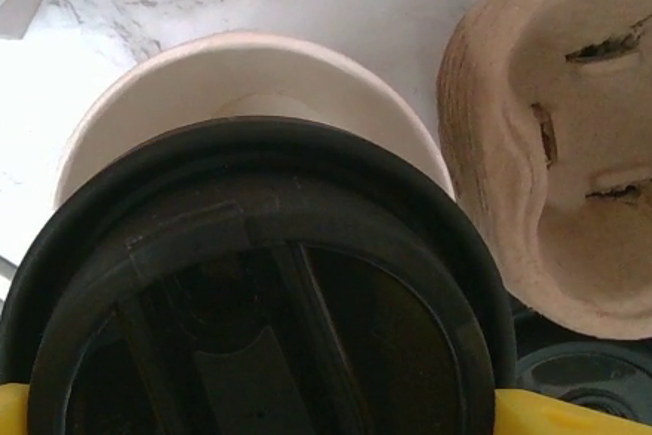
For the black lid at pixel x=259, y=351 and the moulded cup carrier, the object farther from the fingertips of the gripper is the moulded cup carrier.
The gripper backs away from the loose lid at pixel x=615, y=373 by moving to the left.
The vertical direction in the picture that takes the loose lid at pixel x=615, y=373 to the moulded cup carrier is up.
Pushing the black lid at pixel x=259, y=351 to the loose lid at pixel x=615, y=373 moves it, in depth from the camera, farther
